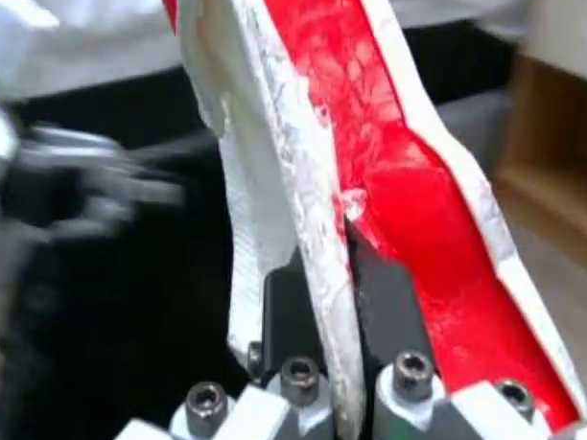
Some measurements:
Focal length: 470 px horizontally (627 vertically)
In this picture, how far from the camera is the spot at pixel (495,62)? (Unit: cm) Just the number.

118.5

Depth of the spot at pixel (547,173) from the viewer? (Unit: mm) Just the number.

1139

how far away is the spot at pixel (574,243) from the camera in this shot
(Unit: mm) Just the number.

978

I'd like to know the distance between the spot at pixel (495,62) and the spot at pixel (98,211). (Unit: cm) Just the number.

113.0

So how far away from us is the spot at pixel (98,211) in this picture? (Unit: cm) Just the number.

28.6

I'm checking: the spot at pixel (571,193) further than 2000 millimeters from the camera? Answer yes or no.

No

